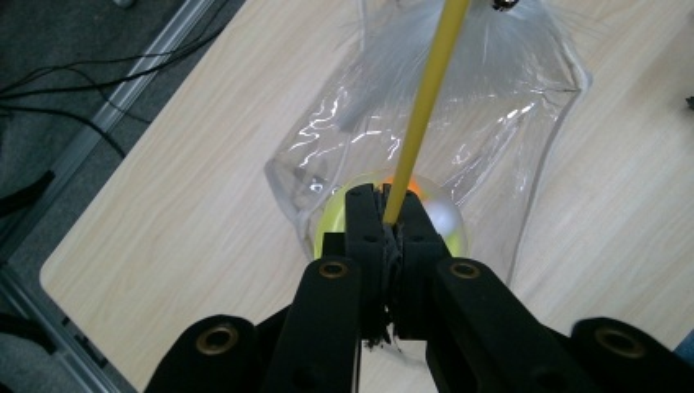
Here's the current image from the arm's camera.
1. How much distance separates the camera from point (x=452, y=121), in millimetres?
389 millimetres
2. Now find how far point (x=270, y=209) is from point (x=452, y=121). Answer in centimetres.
22.8 centimetres
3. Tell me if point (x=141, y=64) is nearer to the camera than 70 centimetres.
no
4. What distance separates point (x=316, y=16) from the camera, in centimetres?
41.9 centimetres
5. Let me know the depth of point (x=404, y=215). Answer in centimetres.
10.7 centimetres
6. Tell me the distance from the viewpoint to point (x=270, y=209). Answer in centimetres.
41.5 centimetres
